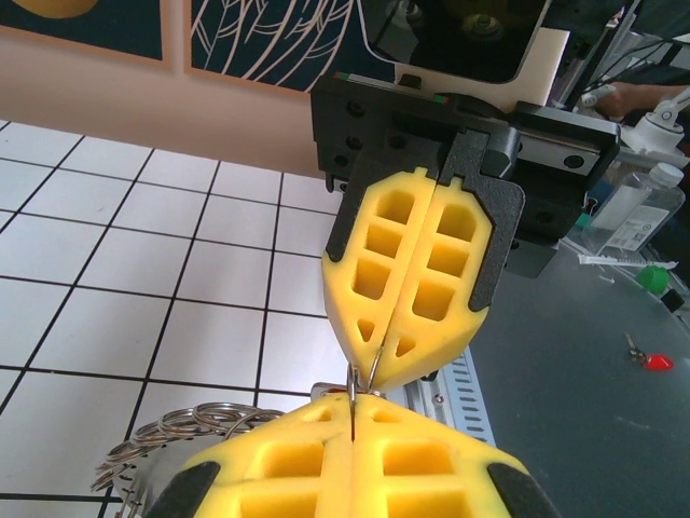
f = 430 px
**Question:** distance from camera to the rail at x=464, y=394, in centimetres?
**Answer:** Looks like 45.6 centimetres.

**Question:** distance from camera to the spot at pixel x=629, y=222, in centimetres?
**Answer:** Looks like 68.8 centimetres.

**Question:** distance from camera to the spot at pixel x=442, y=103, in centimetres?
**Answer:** Looks like 14.2 centimetres.

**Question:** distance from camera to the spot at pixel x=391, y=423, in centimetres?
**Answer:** Looks like 7.7 centimetres.

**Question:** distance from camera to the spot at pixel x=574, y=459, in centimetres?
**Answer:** Looks like 42.9 centimetres.

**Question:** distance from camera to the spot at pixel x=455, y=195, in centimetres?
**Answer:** Looks like 12.8 centimetres.

